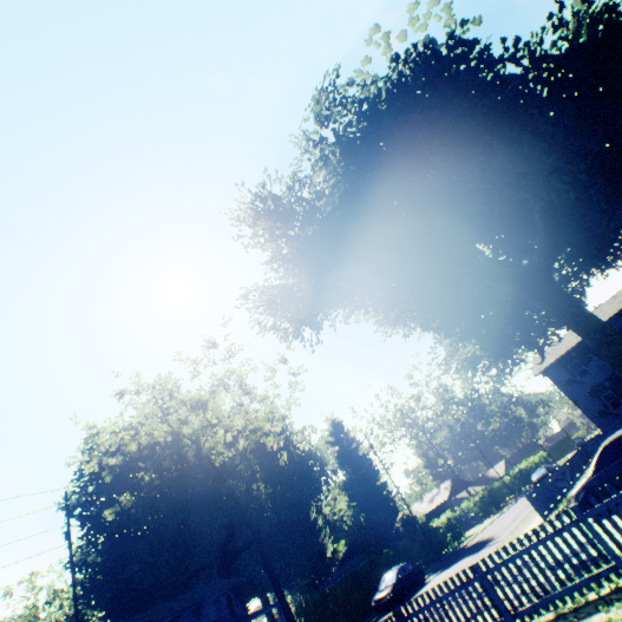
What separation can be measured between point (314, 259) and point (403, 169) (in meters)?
7.07

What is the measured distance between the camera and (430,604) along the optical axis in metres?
9.01

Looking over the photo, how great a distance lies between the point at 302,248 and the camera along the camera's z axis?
2160 centimetres

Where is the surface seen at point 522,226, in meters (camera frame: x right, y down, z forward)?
(13.42, -5.48, 23.59)

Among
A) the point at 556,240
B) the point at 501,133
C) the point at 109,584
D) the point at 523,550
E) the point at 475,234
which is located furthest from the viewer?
the point at 109,584

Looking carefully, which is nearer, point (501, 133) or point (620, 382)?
point (501, 133)

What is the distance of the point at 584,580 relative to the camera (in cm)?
719

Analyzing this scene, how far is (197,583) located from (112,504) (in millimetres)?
20365

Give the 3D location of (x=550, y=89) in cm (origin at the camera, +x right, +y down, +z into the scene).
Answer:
(1243, -1156, 1897)

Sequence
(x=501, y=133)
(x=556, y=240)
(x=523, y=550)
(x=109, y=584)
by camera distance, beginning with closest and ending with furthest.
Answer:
(x=523, y=550)
(x=501, y=133)
(x=556, y=240)
(x=109, y=584)

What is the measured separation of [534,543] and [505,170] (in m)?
14.3

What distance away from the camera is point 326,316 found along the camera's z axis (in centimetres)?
2191

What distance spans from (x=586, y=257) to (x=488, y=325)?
835 centimetres

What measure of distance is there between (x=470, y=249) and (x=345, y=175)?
450 inches

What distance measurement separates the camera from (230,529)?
53399 millimetres

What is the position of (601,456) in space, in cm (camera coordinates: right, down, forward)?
(935, 462, 1223)

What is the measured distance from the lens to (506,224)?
23.8m

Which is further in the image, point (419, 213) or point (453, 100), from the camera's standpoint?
point (419, 213)

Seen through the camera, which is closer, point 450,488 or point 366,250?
point 366,250

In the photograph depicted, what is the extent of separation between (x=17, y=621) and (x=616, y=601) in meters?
94.5

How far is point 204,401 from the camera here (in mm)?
29523

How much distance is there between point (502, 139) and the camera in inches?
652

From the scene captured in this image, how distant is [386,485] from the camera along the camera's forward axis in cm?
4229
